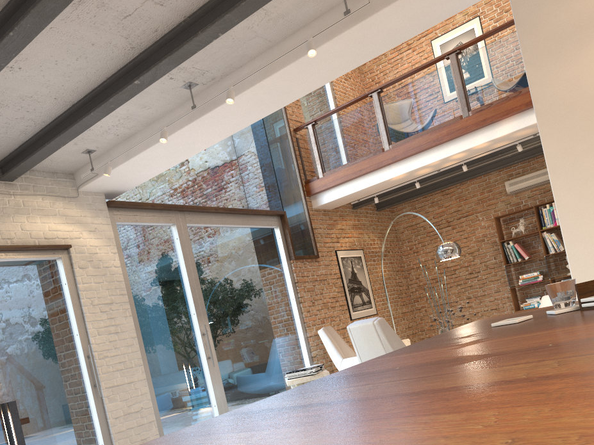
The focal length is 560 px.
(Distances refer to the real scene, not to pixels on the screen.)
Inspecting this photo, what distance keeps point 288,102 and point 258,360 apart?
3.61m

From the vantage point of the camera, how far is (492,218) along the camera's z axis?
10291 mm

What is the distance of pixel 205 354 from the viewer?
6.35 m

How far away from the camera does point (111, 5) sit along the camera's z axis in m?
3.40

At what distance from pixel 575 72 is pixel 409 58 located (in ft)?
27.2

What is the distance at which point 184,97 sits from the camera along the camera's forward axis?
185 inches

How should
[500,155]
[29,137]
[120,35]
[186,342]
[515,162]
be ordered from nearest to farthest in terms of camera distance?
[120,35] → [29,137] → [186,342] → [500,155] → [515,162]

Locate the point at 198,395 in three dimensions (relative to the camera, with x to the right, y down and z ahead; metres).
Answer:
(-1.13, 1.96, 6.15)

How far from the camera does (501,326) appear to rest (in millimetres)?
1723

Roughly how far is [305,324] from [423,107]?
133 inches

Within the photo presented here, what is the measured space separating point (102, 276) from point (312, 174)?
4.32 metres

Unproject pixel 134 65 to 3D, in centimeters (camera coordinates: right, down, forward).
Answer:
(-109, -103, 401)

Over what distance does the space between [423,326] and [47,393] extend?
779 centimetres

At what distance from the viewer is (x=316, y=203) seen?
29.7ft

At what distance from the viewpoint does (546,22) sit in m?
3.50

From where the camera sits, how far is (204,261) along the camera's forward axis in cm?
690

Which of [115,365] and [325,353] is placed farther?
[325,353]

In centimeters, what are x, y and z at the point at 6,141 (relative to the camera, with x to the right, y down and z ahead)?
(-234, -64, 470)

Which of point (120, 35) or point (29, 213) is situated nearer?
point (120, 35)

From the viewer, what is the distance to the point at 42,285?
5126mm

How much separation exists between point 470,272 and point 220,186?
504 cm

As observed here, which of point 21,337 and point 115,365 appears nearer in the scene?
point 21,337

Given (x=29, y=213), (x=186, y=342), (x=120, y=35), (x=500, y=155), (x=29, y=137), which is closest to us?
(x=120, y=35)
